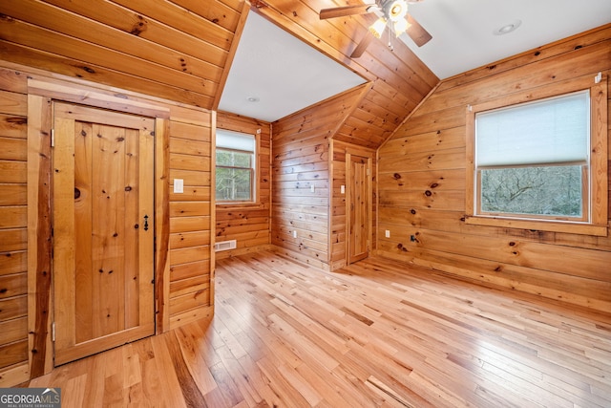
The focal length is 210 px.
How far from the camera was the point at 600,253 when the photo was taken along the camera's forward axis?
2.16 m

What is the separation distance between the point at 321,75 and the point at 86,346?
3269mm

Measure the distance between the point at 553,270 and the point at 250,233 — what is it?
167 inches

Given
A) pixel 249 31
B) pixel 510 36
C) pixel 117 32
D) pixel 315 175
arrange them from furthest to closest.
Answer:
pixel 315 175, pixel 510 36, pixel 249 31, pixel 117 32

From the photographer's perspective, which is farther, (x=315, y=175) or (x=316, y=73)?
(x=315, y=175)

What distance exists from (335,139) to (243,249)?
8.59ft

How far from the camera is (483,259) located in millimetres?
2836

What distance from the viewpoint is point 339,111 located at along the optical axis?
304cm

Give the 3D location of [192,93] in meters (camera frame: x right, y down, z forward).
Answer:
(-0.96, -0.94, 1.81)

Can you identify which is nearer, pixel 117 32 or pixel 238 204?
pixel 117 32

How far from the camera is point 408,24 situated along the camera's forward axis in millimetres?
1580

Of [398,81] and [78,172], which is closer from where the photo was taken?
[78,172]

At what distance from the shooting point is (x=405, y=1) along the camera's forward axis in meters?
1.45

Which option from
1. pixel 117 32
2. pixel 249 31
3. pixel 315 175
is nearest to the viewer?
pixel 117 32

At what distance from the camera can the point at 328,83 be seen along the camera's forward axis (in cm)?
274

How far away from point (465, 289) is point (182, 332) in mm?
3126

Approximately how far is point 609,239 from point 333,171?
2.95m

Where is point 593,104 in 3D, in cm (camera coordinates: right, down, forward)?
(289, -100, 215)

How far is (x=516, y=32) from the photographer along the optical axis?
7.13ft

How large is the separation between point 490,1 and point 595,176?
200 centimetres

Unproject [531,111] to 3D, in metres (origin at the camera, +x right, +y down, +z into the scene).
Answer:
(2.66, -1.09, 2.52)

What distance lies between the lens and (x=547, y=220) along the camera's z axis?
7.99 ft

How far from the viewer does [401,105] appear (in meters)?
3.20
